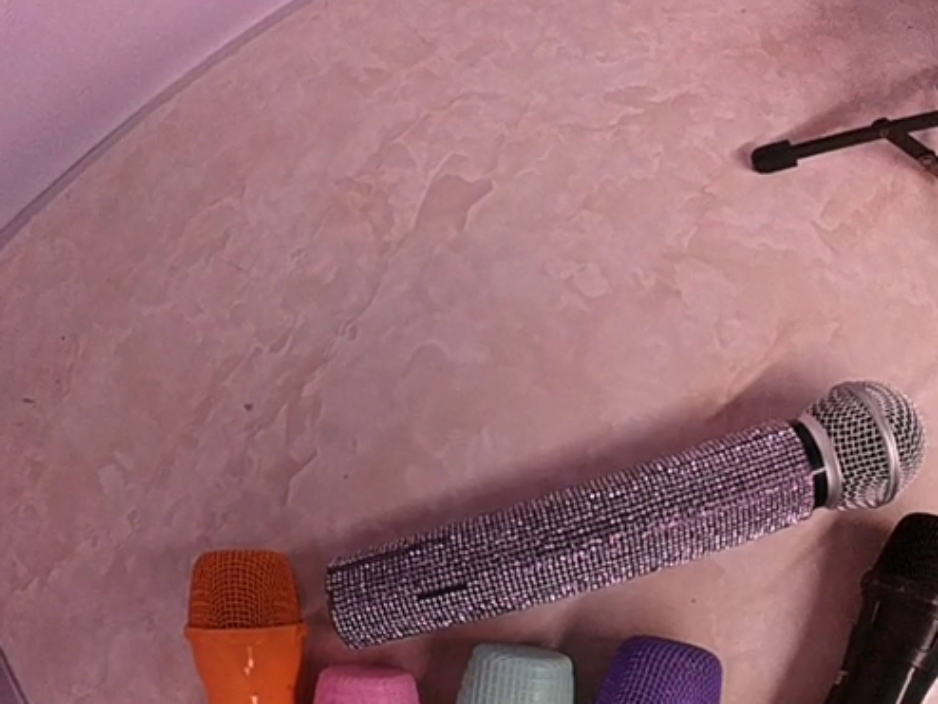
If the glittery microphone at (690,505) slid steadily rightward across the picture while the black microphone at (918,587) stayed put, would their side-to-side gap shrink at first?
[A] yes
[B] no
[A]

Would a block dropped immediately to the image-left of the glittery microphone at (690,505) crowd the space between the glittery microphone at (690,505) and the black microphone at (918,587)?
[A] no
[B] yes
[A]

